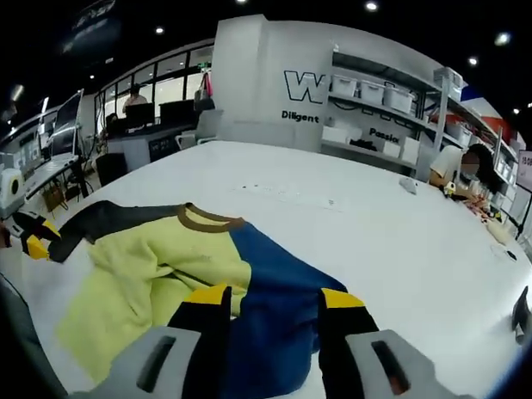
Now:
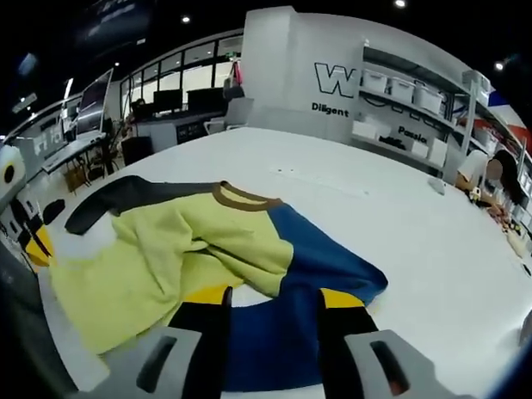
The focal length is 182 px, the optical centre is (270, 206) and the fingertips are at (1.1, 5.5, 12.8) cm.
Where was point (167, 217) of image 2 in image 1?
[136, 243]
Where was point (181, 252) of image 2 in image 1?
[148, 279]
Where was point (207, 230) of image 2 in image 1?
[170, 256]
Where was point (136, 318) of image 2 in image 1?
[117, 340]
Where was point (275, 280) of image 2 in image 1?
[236, 301]
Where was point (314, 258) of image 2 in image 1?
[273, 277]
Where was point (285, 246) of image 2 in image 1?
[244, 267]
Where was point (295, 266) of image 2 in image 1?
[254, 286]
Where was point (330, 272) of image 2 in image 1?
[289, 289]
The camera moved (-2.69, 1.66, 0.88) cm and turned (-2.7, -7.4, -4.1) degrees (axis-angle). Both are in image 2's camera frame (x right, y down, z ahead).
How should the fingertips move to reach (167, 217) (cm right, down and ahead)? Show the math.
Match in image 1: (136, 243)
Lens distortion: too large to triangulate
Estimated depth ≈ 21.0 cm
Right of the camera ≈ -13.4 cm
Down from the camera ≈ 1.4 cm
From the fingertips = (right, down, depth) − fingertips = (-13.4, 1.4, 21.0) − (1.1, 5.5, 12.8) = (-14.5, -4.1, 8.2) cm
Between the fingers? no
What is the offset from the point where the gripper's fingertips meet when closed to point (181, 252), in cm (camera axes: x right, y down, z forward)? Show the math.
Match in image 1: (148, 279)
Lens distortion: too large to triangulate
Estimated depth ≈ 16.2 cm
Right of the camera ≈ -8.9 cm
Down from the camera ≈ 4.6 cm
From the fingertips = (right, down, depth) − fingertips = (-8.9, 4.6, 16.2) − (1.1, 5.5, 12.8) = (-10.0, -0.9, 3.4) cm
Between the fingers? no
